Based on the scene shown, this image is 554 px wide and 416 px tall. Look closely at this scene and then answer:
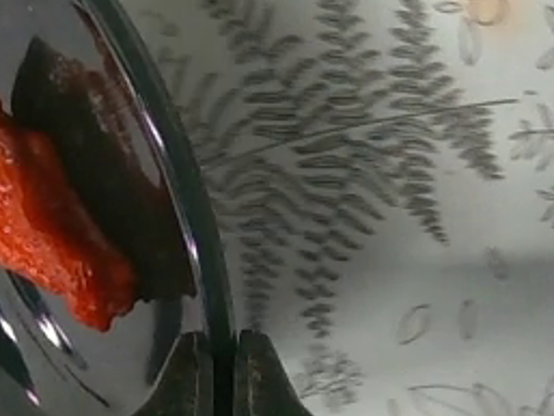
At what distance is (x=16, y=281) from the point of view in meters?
0.214

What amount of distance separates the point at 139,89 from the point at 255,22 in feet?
0.262

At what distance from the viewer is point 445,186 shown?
181 millimetres

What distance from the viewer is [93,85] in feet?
0.528

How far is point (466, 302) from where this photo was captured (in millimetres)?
184

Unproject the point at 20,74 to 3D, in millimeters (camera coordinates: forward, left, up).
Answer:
(178, 54, 28)

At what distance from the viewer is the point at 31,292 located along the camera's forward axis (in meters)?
0.210

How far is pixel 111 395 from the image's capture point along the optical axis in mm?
195

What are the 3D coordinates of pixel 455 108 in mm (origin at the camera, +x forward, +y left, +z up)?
(175, -36, 20)

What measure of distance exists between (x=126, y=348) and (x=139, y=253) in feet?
0.093

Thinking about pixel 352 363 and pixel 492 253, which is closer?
pixel 492 253

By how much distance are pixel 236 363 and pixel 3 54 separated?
0.309 feet

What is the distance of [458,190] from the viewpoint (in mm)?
179

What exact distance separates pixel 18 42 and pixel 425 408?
12.2cm

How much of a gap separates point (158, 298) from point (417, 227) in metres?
0.059

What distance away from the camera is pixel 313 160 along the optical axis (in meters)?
0.200

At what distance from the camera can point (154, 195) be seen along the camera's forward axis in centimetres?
15.8

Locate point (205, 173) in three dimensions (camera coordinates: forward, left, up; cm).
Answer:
(22.3, 1.9, 0.9)

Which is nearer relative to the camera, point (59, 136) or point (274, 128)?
point (59, 136)

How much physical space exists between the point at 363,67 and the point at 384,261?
4.4cm
